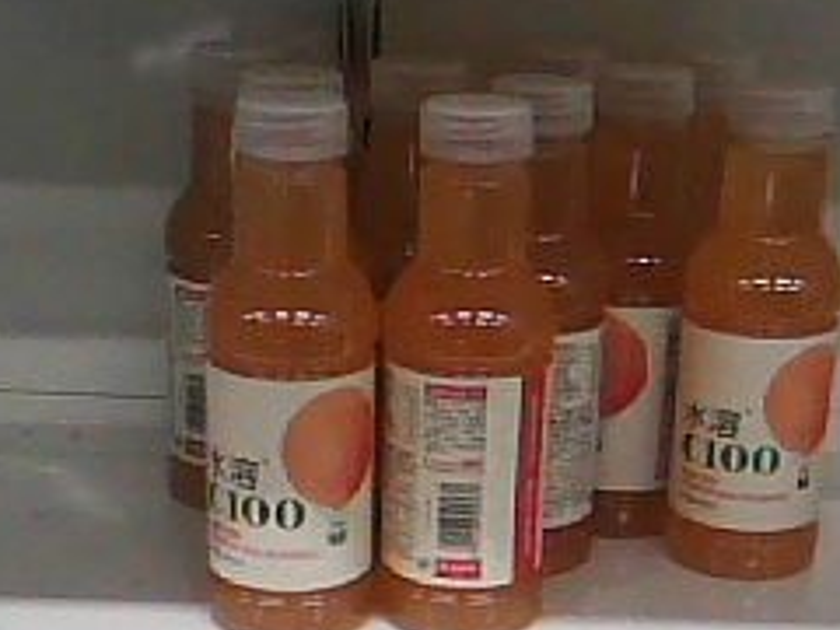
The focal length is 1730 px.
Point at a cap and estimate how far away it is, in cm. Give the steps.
Position in the image: (467, 127)
Endpoints: (421, 129), (533, 129)
Size in pixels = 533 - 421 = 112 px
Physical size ~ 3.9 cm
Depth = focal length * physical size / size in pixels = 1730 * 3.9 / 112 = 60.2 cm
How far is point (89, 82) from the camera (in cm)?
79.7
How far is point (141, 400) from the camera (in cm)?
84.8
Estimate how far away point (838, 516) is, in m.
0.777
